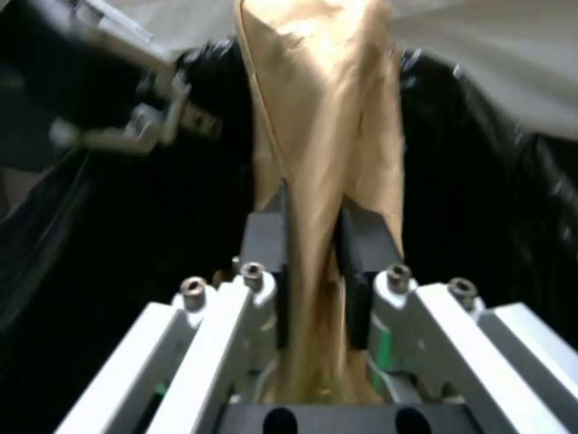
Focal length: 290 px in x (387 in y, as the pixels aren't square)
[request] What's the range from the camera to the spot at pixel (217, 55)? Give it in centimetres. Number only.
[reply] 16.7
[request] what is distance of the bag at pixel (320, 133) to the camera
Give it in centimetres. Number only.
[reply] 10.6
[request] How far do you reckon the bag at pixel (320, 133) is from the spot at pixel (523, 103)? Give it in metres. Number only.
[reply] 0.263
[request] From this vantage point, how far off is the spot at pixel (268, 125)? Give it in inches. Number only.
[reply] 4.8
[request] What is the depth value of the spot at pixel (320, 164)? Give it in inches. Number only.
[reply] 4.2
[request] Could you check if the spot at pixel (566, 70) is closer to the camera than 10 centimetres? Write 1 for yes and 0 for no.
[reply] 0
